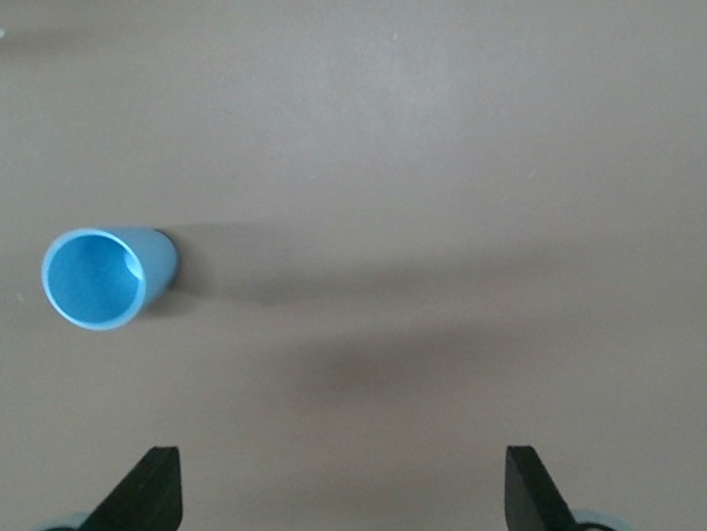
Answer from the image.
**What distance is pixel x=693, y=513 from the camera at?
1: 14.1 centimeters
2: 7.1 centimeters
3: 28.1 centimeters
4: 56.0 centimeters**
4

**Check: pixel x=24, y=201 nearer than 69 centimeters to camera?
1: Yes
2: No**
1

**How far does pixel x=433, y=464 lie from the point of view of this shot?
1: 99.2 centimeters
2: 305.4 centimeters
3: 174.1 centimeters
4: 56.5 centimeters**
4

**Camera distance of pixel x=366, y=372?
1: 172.8 centimeters
2: 306.6 centimeters
3: 97.4 centimeters
4: 54.9 centimeters**
4

**is pixel x=491, y=101 closer than 40 centimeters to the camera
1: Yes
2: No**
2

**Let me check the distance from pixel x=491, y=101 to pixel x=433, y=464.
1: 36.2 centimeters
2: 52.4 centimeters**
1

